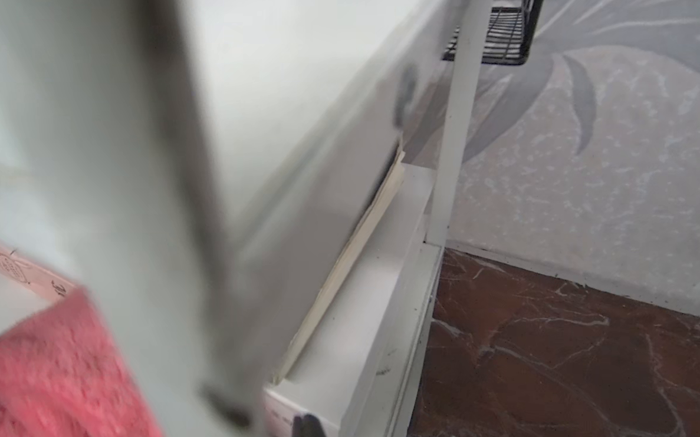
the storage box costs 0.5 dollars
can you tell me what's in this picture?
it's a tilted close-up of white furniture with a white box on a low shelf, a fuzzy pink fabric at the left, and a patterned wall and reddish-brown floor behind.
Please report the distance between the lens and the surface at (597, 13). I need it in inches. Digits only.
15.3
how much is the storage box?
0.5 dollars
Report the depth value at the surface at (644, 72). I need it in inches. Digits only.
15.9
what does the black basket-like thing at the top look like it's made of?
black wire, probably metal
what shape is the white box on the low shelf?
it's a long rectangular box.
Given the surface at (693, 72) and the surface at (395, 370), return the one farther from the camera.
surface at (693, 72)
